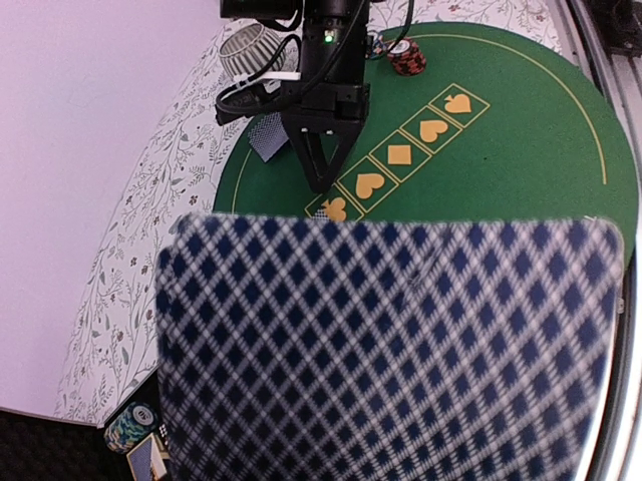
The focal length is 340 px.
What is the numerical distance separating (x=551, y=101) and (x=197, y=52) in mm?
719

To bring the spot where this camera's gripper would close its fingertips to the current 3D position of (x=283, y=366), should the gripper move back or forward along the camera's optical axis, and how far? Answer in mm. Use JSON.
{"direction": "back", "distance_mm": 44}

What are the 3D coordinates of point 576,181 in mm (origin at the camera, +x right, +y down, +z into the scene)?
(229, -48, 242)

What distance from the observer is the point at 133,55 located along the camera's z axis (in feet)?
1.804

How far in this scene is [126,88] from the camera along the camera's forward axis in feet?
1.819

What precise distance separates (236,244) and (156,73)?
730 mm

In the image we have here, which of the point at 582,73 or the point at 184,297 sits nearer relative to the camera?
the point at 184,297

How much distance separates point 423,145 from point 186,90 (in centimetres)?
53.5

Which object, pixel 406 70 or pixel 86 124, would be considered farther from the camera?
pixel 86 124

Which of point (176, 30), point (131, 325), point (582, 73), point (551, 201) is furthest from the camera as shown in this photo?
point (176, 30)

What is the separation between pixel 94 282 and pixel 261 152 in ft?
1.265

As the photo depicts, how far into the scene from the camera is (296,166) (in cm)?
39.4

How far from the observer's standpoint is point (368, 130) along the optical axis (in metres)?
0.368

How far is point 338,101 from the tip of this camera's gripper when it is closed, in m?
0.223

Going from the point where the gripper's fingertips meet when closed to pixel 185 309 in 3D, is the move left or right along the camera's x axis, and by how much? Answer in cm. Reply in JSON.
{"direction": "left", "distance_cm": 2.1}

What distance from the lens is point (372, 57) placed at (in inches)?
16.26

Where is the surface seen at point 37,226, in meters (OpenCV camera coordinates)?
(-0.473, -0.015, 0.441)

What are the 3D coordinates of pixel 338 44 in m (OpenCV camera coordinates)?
(0.015, -0.146, 0.233)

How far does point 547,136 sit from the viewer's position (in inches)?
10.62

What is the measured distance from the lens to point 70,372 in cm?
46.0

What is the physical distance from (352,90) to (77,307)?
0.594 meters

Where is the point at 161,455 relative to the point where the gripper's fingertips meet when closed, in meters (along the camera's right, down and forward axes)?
(-0.170, 0.185, 0.196)

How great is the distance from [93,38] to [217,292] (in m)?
0.689

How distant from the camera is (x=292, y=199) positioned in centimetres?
37.6

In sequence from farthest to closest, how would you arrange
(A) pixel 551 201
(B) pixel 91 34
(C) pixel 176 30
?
(C) pixel 176 30 > (B) pixel 91 34 > (A) pixel 551 201

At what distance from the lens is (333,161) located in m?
0.286
